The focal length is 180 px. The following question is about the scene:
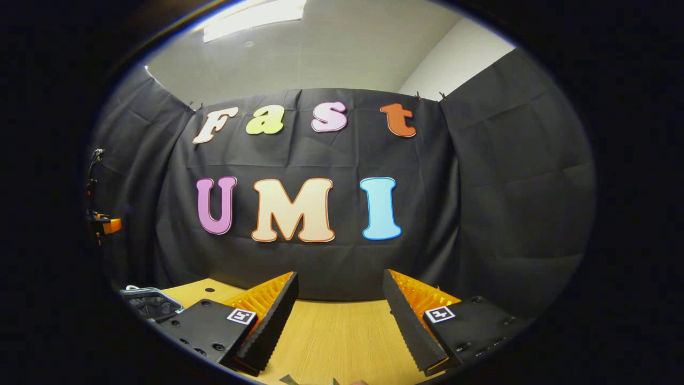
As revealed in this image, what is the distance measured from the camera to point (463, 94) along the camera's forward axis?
683 mm

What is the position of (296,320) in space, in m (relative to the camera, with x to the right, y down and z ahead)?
(-0.162, 0.516, 0.457)

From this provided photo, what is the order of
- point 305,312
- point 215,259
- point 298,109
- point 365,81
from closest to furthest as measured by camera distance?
1. point 305,312
2. point 215,259
3. point 298,109
4. point 365,81

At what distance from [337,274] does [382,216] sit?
327 mm

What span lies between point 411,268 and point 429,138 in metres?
0.770

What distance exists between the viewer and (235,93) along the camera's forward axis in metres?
1.885

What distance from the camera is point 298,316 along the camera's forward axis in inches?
19.32

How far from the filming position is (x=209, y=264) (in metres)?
0.602

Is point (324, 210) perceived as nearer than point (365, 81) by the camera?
Yes

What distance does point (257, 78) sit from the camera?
1684 millimetres

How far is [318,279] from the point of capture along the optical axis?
0.625 m

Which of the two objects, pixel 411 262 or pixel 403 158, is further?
pixel 403 158

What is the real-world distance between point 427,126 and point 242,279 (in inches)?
52.75

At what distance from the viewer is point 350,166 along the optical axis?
0.744 m

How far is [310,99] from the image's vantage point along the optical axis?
2.816ft

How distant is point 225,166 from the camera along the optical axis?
707mm

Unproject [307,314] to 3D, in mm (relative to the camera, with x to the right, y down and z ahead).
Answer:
(-131, 522, 514)

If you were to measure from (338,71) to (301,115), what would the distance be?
1737 mm

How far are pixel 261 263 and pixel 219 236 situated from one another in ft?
0.809

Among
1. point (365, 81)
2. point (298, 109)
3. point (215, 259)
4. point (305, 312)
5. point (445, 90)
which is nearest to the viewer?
point (305, 312)

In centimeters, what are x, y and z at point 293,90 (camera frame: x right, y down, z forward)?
(-31.0, -79.0, 89.0)

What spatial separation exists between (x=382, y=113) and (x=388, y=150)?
0.962ft

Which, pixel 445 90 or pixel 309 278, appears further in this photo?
pixel 445 90
